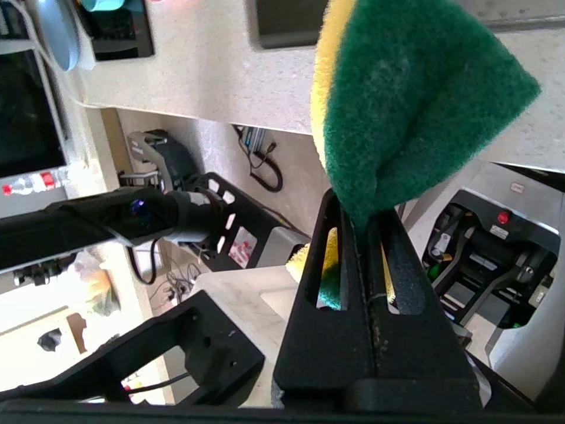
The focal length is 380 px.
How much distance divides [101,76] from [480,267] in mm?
1068

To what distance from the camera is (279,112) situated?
499 millimetres

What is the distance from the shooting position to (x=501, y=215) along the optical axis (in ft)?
2.92

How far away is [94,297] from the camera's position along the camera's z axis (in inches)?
58.36

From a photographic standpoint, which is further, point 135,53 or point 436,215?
point 436,215

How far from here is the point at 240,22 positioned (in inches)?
19.94

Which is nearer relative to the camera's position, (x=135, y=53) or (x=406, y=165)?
(x=406, y=165)

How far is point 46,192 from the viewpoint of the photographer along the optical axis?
1.40m

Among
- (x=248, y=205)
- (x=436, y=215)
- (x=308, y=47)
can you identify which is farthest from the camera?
(x=436, y=215)

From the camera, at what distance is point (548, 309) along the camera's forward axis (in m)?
0.86

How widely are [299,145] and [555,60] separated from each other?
4.795 feet

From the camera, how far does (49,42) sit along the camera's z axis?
1.07 meters

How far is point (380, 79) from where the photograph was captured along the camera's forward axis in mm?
88

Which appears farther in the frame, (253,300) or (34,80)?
(34,80)

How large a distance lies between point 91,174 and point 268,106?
91.6cm

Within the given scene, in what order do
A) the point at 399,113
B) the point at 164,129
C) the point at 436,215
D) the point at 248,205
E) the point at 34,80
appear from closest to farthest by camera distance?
the point at 399,113 < the point at 248,205 < the point at 436,215 < the point at 34,80 < the point at 164,129

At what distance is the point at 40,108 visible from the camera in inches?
49.41

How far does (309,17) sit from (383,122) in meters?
0.42

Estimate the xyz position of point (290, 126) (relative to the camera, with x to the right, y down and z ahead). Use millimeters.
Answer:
(11, -110, 490)

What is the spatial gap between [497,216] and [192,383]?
2.797 feet

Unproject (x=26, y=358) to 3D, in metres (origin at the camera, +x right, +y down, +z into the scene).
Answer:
(-2.773, 1.596, 4.386)

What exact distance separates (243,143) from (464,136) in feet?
6.34

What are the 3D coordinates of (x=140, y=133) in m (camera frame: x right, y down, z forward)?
(-0.976, -0.546, 2.740)
